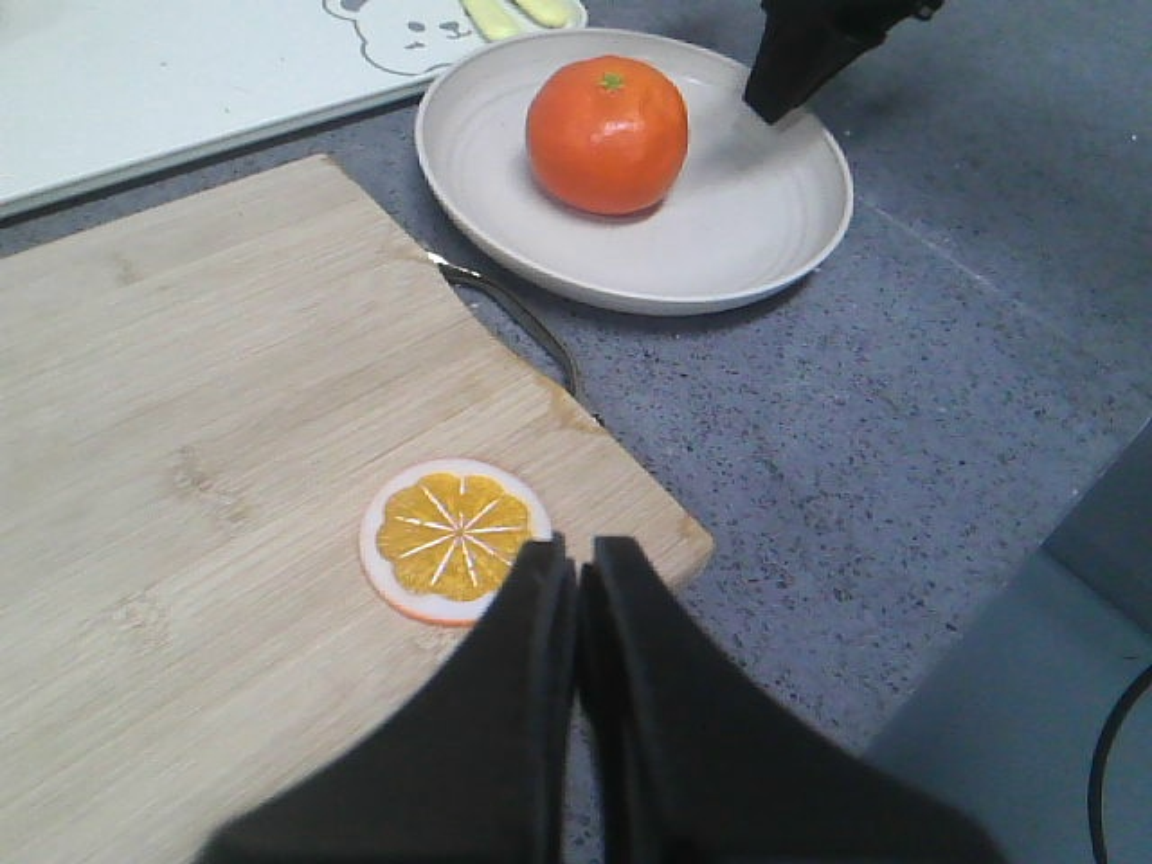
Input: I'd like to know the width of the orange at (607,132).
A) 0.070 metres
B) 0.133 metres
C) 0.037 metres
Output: A)
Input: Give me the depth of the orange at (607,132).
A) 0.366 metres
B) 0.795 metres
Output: A)
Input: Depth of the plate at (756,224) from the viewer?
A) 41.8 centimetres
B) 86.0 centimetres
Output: A)
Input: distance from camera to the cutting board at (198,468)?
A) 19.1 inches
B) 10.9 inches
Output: B)
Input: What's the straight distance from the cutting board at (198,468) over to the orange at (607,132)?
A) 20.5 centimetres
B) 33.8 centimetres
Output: A)
